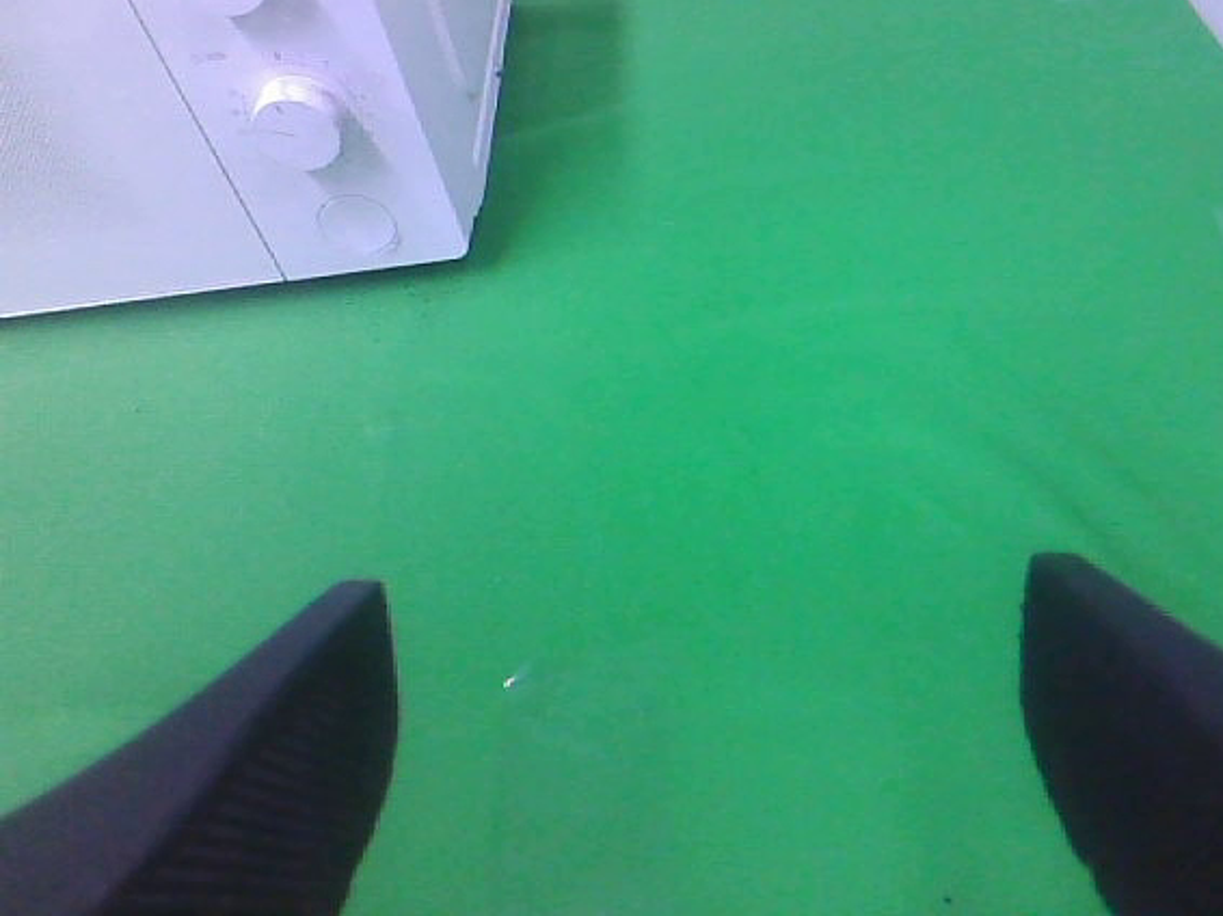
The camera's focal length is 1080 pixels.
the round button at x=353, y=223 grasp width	3.5 cm
